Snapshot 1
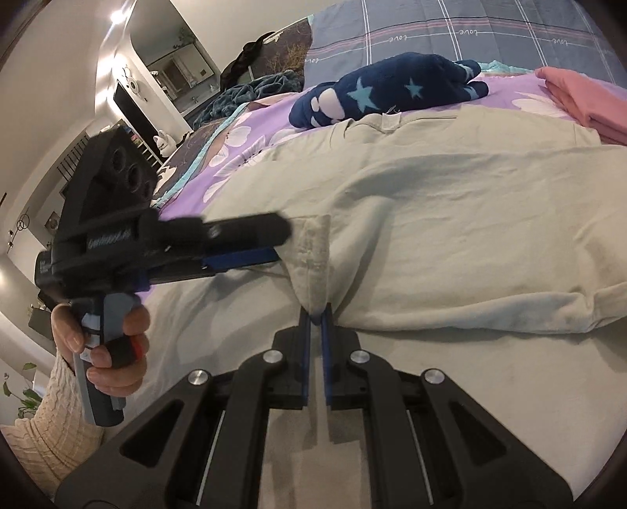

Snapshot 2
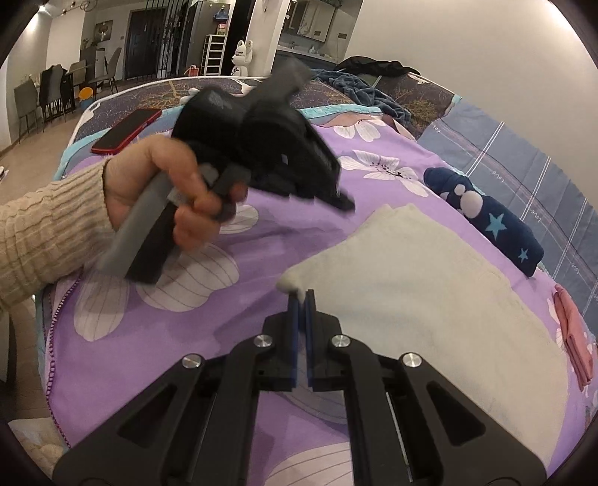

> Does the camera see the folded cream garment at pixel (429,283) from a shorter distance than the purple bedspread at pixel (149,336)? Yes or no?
No.
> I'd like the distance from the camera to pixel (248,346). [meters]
0.077
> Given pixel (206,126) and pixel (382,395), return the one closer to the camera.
pixel (382,395)
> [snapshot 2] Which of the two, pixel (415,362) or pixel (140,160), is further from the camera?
pixel (140,160)
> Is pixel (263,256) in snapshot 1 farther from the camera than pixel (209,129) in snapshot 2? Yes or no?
Yes.
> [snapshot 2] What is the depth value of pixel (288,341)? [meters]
0.085
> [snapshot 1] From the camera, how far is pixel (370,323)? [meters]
0.112
